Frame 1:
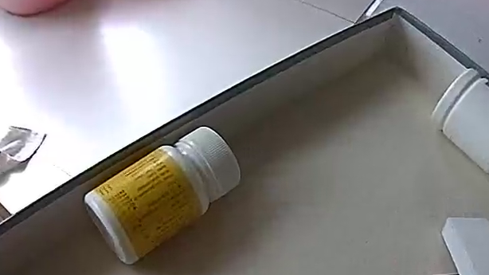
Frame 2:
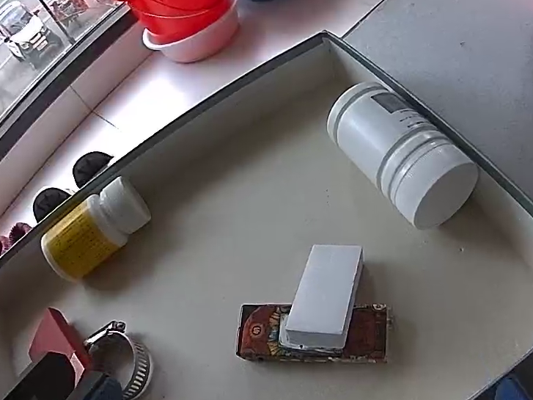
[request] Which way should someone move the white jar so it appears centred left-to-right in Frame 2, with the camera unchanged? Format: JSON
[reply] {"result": "left"}
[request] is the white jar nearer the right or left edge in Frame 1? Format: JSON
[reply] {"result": "left"}
